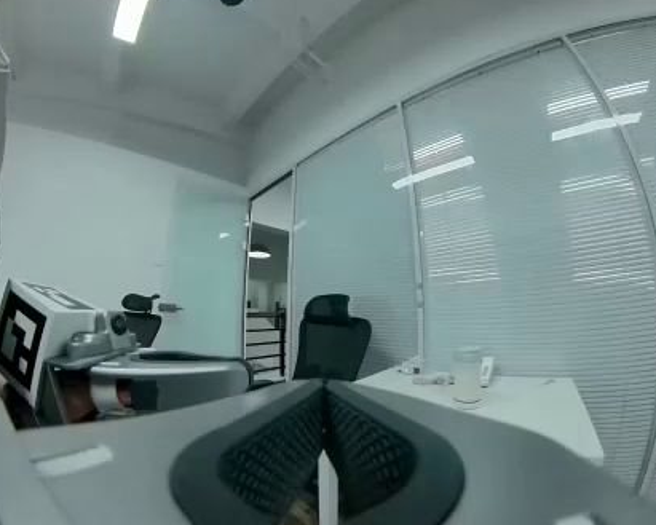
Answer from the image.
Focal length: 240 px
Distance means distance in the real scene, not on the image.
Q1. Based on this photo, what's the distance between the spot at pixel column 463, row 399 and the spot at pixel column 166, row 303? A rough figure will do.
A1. 2.4 metres.

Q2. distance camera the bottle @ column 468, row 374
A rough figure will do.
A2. 0.6 metres.

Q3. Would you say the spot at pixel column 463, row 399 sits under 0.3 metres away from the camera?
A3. No.

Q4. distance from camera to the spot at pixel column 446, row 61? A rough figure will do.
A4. 1.2 metres.

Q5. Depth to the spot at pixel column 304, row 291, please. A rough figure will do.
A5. 1.9 metres.

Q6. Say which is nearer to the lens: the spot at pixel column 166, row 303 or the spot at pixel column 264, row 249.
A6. The spot at pixel column 166, row 303.

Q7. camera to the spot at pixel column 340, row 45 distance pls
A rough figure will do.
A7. 1.9 metres.

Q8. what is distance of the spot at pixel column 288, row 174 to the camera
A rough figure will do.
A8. 2.3 metres.

